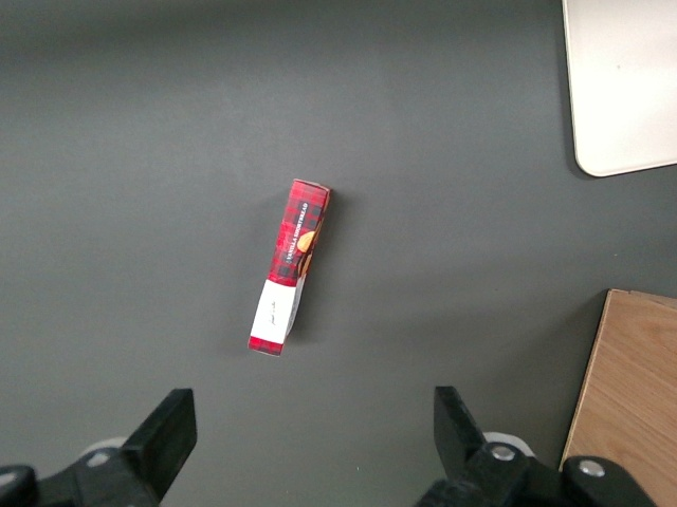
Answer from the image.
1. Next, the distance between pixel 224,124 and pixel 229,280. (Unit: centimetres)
20.8 centimetres
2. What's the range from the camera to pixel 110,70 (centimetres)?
52.2 centimetres
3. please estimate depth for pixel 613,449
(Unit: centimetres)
52.4 centimetres
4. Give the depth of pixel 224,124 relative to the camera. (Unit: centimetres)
53.1 centimetres
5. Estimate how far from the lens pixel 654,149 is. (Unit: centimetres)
53.1 centimetres
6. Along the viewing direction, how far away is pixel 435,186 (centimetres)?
54.2 centimetres
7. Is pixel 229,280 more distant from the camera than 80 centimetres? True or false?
false
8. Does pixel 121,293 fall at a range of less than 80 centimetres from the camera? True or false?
true
